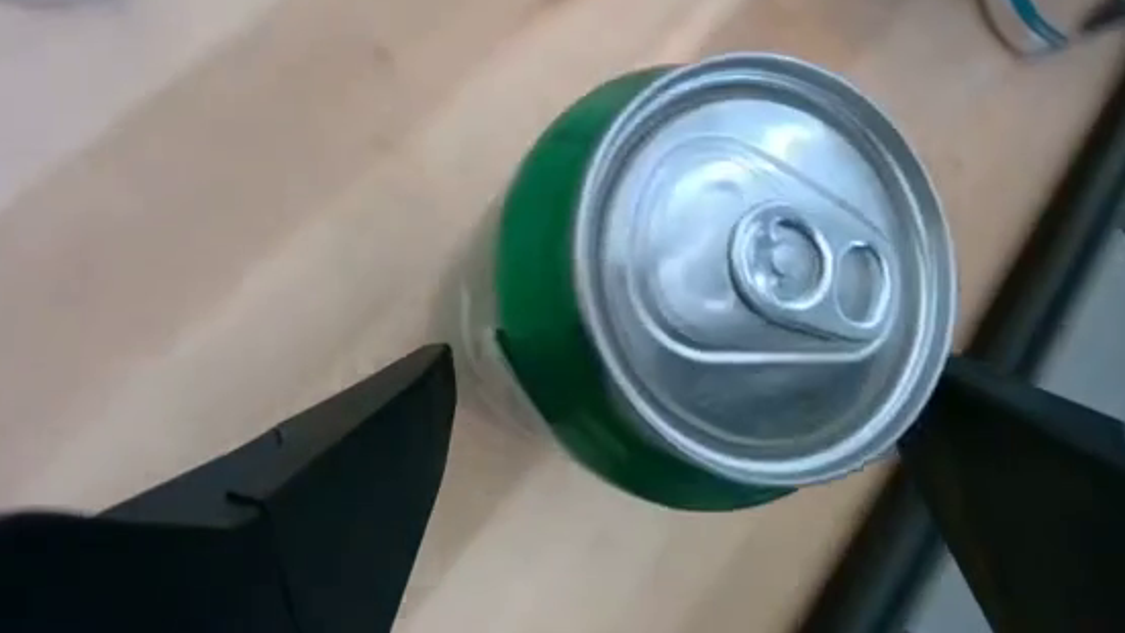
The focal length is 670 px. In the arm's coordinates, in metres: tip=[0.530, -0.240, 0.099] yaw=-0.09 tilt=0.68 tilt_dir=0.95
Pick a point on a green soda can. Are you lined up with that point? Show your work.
Green soda can: at (715, 288)
Spot straight below the gripper: (664, 381)
Error right in the picture ≈ -0.008 m, ignoring height (the point only appears right of the landing spot because of the viewpoint)
Error up in the picture ≈ 0.010 m
Picture right, in the arm's axes = (cos(yaw), sin(yaw)) = (cos(-0.09), sin(-0.09)) = (0.996, -0.090)
Picture up, in the arm's axes = (-sin(yaw), cos(yaw)) = (0.090, 0.996)
Move = error right × picture right + error up × picture up = -0.008 × (0.996, -0.090) + 0.010 × (0.090, 0.996) = (-0.007, 0.011) m
New position = tip + move = (0.530, -0.240) + (-0.007, 0.011) = (0.523, -0.229) m
Length of the move = √((-0.007)² + 0.011²) = 0.013 m
Lined up (within 0.02 m)? 0.013 < 0.02, so yes
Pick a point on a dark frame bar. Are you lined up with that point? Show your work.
Dark frame bar: at (1093, 145)
Spot straight below the gripper: (664, 381)
Error right in the picture ≈ 0.246 m
Error up in the picture ≈ 0.109 m
Picture right, in the arm's axes = (cos(yaw), sin(yaw)) = (cos(-0.09), sin(-0.09)) = (0.996, -0.090)
Picture up, in the arm's axes = (-sin(yaw), cos(yaw)) = (0.090, 0.996)
Move = error right × picture right + error up × picture up = 0.246 × (0.996, -0.090) + 0.109 × (0.090, 0.996) = (0.255, 0.086) m
New position = tip + move = (0.530, -0.240) + (0.255, 0.086) = (0.785, -0.154) m
Length of the move = √(0.255² + 0.086²) = 0.269 m
Lined up (within 0.02 m)? 0.269 ≥ 0.02, so no
